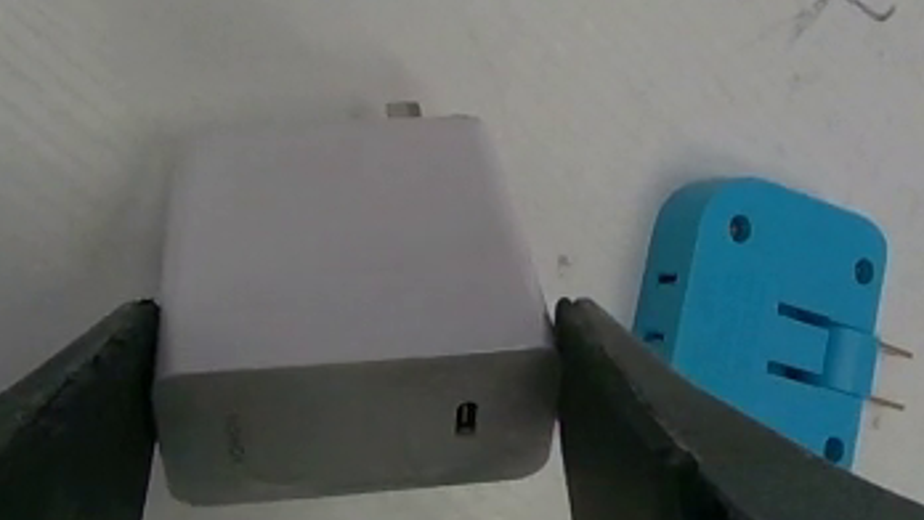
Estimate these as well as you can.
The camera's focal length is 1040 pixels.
- If something is placed just right of the blue adapter at (760, 298) in the picture, is it on the side of the blue adapter at (760, 298) that faces the white-grey plug adapter at (354, 346)?
- no
- Which sideways nudge to the blue adapter at (760, 298) is the risky one with the white-grey plug adapter at (354, 346) nearby, right or left from the camera's view?
- left
- If the white-grey plug adapter at (354, 346) is ranked as less distant from the camera than the blue adapter at (760, 298), is that ranking wrong or correct?
- correct
